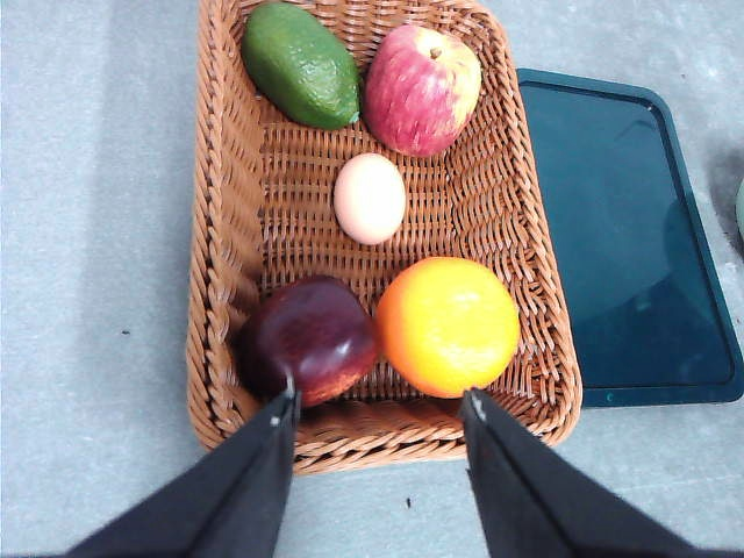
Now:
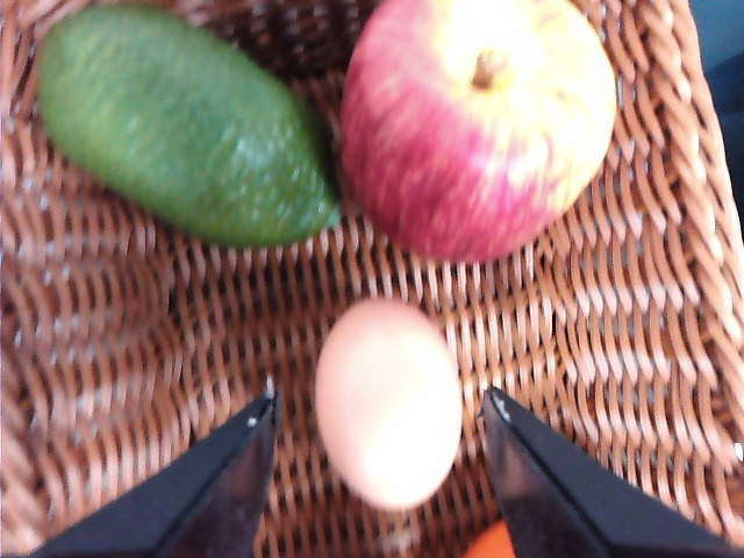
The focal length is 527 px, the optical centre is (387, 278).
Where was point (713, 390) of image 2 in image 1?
[519, 212]
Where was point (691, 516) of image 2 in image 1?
[509, 275]
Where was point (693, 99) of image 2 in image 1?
[513, 96]
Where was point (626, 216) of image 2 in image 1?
[487, 148]
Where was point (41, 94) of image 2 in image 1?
[250, 27]
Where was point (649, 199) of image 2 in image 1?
[496, 138]
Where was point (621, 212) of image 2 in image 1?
[485, 147]
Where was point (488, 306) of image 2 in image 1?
[420, 194]
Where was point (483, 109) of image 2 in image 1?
[432, 61]
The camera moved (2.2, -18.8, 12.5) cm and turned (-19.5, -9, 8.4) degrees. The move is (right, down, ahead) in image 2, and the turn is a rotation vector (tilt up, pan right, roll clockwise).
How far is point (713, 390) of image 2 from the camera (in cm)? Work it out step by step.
Same point in image 1: (519, 212)
Lens distortion: small
Corrected for the turn = (519, 212) rotated by (19.5, 9, -8.4) degrees = (606, -26)
Disparity in y = -26 - 390 = -416 px
Pixels from centre = -26 - 278 = -304 px
Depth = (focal length · move down - pixels from centre · move ahead) / disparity = (527 · (-18.8) - (-304) · 12.5) / (-416) = (-9907.6 - (-3800)) / (-416) = -6107.6 / (-416) = 14.7 cm
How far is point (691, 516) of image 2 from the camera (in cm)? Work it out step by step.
Same point in image 1: (509, 275)
Lens distortion: small
Corrected for the turn = (509, 275) rotated by (19.5, 9, -8.4) degrees = (597, 56)
Disparity in y = 56 - 516 = -460 px
Pixels from centre = 56 - 278 = -222 px
Depth = (focal length · move down - pixels from centre · move ahead) / disparity = (527 · (-18.8) - (-222) · 12.5) / (-460) = (-9907.6 - (-2775)) / (-460) = -7132.6 / (-460) = 15.5 cm
